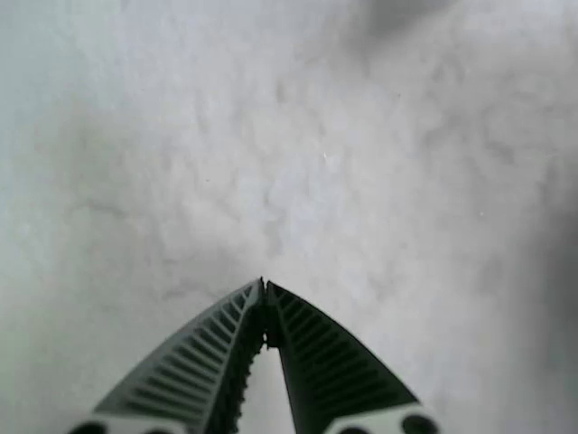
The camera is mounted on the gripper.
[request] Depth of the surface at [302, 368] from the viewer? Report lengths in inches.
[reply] 3.7in
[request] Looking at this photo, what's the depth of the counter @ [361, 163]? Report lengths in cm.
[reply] 15.0cm
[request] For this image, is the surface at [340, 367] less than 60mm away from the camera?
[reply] nope
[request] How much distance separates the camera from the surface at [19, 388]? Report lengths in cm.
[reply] 17.8cm
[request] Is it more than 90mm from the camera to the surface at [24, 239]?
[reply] yep
